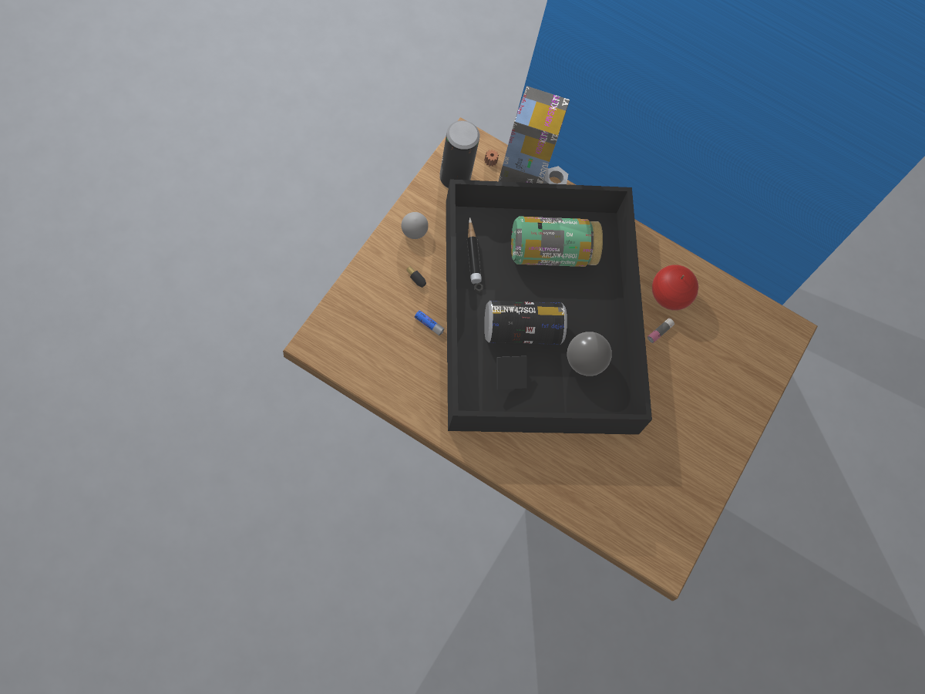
* **the ball at (x=589, y=353) depth from viewpoint:** 5 ft
* **the battery at (x=660, y=330) depth from viewpoint:** 6 ft
* **the gear at (x=491, y=157) depth from viewpoint:** 6 ft
* **the spot at (x=656, y=621) depth from viewpoint:** 7 ft
* **the marker at (x=473, y=255) depth from viewpoint:** 6 ft
* **the spot at (x=479, y=205) depth from viewpoint:** 6 ft
